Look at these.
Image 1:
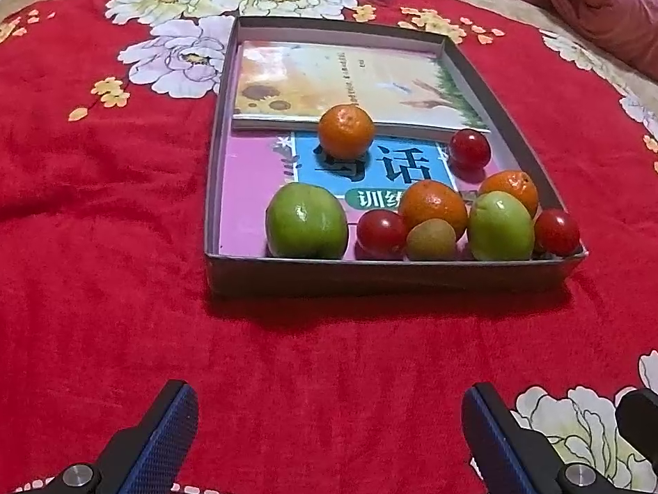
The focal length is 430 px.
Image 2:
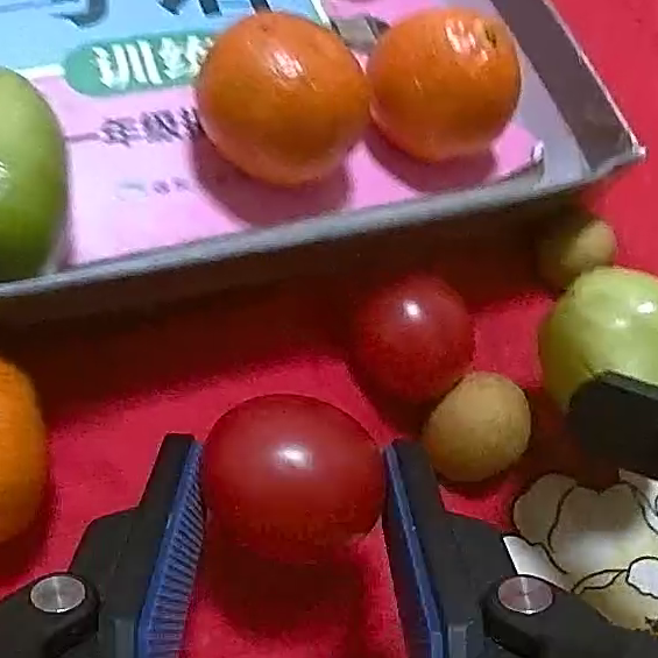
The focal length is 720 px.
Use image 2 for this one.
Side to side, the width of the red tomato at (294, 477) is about 1.1 in.
